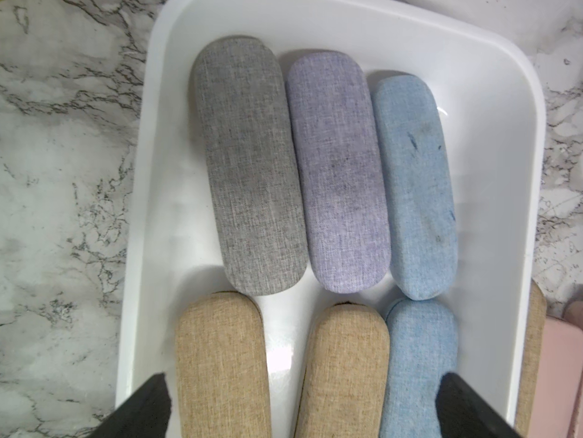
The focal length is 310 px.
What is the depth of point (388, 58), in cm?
21.8
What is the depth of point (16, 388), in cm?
21.2
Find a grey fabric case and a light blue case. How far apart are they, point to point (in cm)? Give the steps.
Grey fabric case: at (239, 82), depth ≈ 19.3 cm
Light blue case: at (406, 115), depth ≈ 22.1 cm
Offset in the image plane ≈ 11.4 cm
Depth offset = 22.1 − 19.3 = 2.8 cm
Distance = √(offset in the image plane² + depth offset²) = √(11.4² + 2.8²) = 11.7 cm
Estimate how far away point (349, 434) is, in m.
0.21
